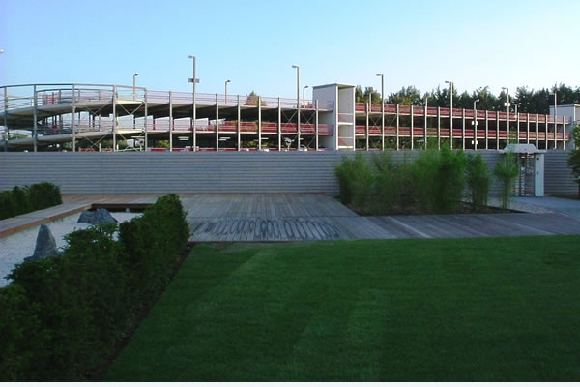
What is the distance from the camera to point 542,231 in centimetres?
950

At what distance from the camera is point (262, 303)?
500 centimetres

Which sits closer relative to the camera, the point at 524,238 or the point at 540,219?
the point at 524,238

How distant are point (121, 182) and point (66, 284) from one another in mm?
15977

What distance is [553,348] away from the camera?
3859 millimetres

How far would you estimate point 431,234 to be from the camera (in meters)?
9.24

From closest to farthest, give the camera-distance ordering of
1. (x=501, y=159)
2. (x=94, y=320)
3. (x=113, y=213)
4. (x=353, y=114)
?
(x=94, y=320) < (x=113, y=213) < (x=501, y=159) < (x=353, y=114)

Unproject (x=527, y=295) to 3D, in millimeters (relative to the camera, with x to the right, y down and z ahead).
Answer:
(2302, 989, 5195)

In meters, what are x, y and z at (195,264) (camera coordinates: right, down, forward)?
(-1.19, 0.90, 6.77)

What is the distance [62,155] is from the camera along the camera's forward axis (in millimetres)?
18375

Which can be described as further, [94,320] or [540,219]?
[540,219]

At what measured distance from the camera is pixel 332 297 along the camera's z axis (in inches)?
203

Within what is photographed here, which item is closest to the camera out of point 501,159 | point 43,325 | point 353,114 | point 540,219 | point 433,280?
point 43,325

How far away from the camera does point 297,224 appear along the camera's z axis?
413 inches

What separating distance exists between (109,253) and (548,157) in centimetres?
1860

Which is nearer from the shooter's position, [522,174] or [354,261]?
[354,261]

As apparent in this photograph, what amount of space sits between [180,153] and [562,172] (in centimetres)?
1355

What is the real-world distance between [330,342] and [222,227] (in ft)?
20.7

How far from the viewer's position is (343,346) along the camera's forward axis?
392 centimetres

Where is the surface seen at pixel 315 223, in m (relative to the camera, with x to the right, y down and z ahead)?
(0.52, 0.60, 10.82)

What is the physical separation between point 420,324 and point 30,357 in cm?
291

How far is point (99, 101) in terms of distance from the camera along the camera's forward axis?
128ft

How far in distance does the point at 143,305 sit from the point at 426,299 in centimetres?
270
